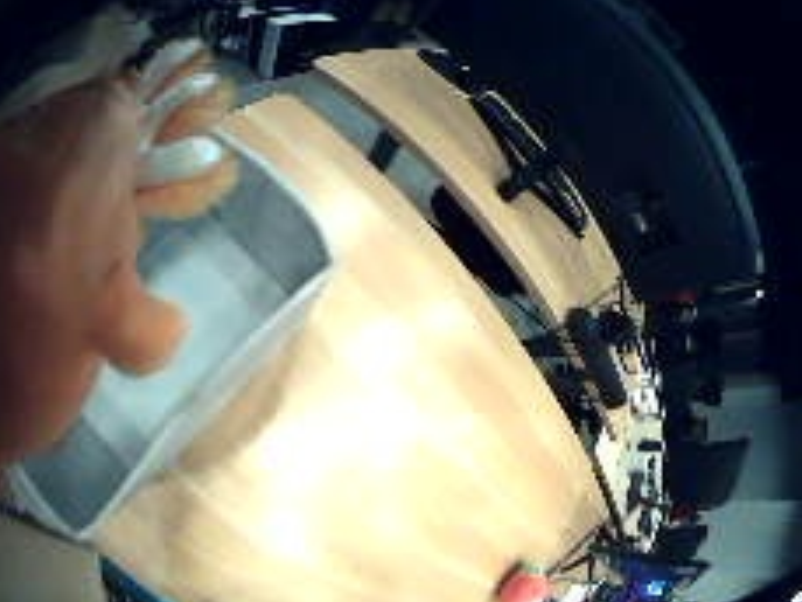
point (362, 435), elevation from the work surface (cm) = 0
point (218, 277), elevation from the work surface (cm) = 2
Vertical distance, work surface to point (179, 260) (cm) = 2
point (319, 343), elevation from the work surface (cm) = 0
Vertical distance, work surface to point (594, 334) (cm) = 12
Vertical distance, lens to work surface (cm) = 35
